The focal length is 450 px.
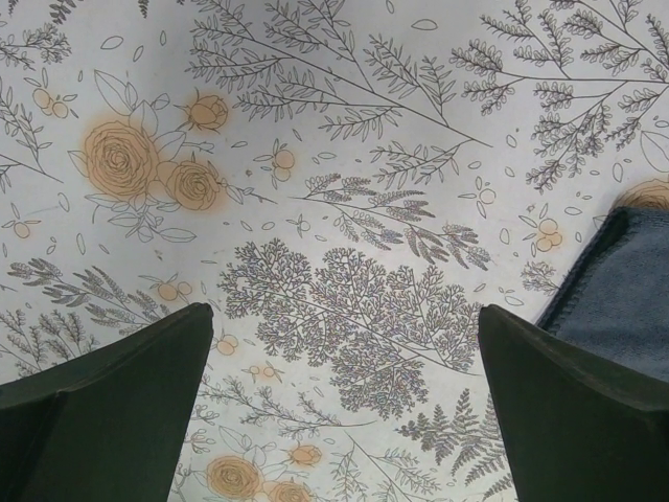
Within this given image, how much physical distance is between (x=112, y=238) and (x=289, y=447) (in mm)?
171

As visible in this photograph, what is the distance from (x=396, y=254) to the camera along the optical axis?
24.5 centimetres

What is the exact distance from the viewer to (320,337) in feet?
0.875

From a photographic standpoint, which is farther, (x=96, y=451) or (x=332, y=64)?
(x=332, y=64)

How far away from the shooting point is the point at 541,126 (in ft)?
0.708

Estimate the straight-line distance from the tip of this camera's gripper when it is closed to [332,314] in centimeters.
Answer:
11.3

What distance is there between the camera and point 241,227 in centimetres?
24.9

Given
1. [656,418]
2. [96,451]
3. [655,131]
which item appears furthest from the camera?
[655,131]

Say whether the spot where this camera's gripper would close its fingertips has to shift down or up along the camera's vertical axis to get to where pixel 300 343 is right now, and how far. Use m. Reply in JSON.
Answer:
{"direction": "down", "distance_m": 0.034}

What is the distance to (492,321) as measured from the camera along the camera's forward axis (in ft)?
0.441

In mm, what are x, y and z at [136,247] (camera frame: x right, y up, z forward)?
(-112, 2, 259)

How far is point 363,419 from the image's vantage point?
0.931 ft

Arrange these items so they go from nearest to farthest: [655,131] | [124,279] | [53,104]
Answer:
[655,131]
[53,104]
[124,279]

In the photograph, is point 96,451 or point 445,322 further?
point 445,322

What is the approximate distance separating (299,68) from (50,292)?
199 millimetres

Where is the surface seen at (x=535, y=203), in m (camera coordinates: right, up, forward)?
(0.104, 0.025, 0.228)

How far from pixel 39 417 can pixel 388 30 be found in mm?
203

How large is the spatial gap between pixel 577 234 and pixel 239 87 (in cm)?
18.9

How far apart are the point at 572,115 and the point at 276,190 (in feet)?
0.500

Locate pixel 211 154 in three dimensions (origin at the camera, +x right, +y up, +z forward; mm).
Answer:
(-64, 50, 237)

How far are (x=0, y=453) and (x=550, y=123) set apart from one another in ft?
0.765

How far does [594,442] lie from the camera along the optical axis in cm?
7.8

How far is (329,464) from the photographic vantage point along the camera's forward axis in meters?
0.298

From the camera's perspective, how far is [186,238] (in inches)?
10.03

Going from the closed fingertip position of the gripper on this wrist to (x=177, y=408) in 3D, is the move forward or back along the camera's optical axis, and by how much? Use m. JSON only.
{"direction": "back", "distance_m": 0.026}

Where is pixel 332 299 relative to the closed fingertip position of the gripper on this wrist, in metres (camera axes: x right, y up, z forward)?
(-0.004, -0.007, 0.109)

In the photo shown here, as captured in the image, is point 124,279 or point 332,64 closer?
point 332,64
